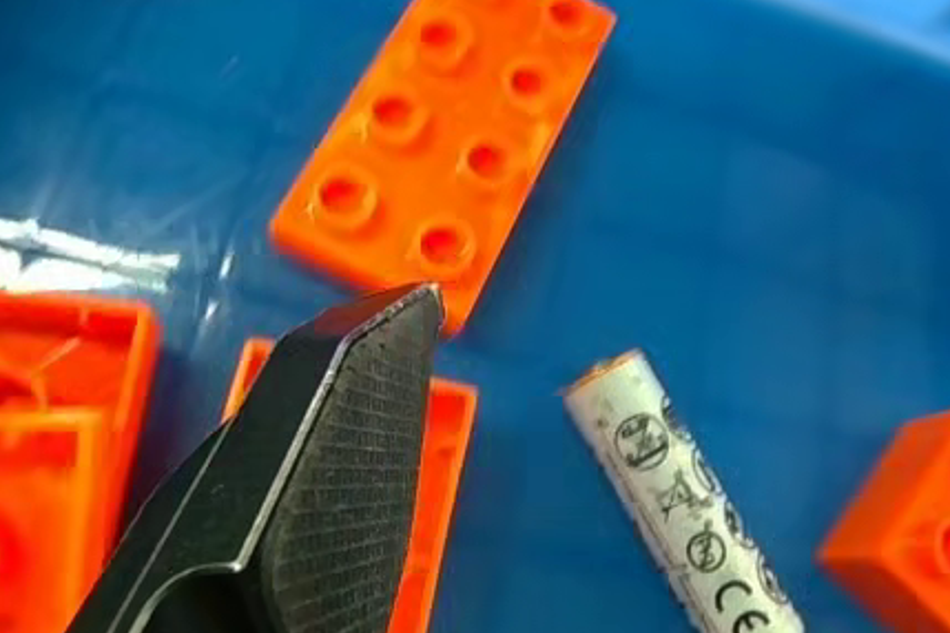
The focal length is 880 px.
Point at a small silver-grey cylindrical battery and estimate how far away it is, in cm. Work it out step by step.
Location: (683, 514)
Opposite edges: (643, 541), (723, 494)
Apparent size = sqrt((723 - 643)^2 + (541 - 494)^2) = 93 px
Real size ≈ 1.3 cm
Depth = focal length * real size / apparent size = 880 * 1.3 / 93 = 12.3 cm
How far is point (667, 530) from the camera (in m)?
0.120
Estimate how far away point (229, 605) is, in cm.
5.7
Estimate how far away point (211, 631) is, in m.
0.057
